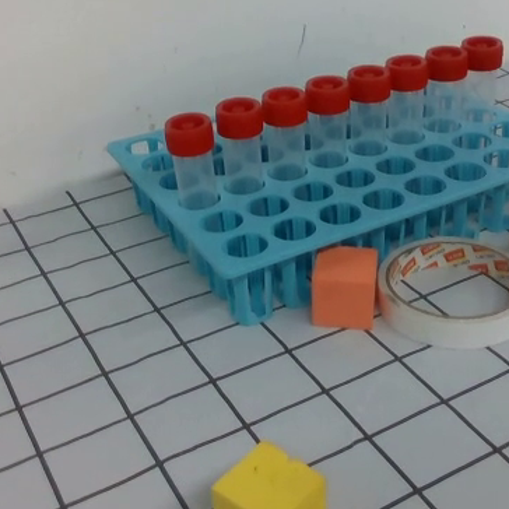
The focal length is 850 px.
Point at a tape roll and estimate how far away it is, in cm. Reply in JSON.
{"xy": [418, 320], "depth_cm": 48.8}
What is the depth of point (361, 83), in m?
0.559
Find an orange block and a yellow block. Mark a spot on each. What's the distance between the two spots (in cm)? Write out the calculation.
Orange block: pixel (344, 276), depth ≈ 49.0 cm
Yellow block: pixel (269, 504), depth ≈ 34.7 cm
Gap in the image plane ≈ 9.4 cm
Depth gap = 49.0 − 34.7 = 14.3 cm
Straight-line distance = √(gap in the image plane² + depth gap²) = √(9.4² + 14.3²) = 17.1 cm
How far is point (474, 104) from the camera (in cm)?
62.5
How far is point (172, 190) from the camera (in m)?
0.560
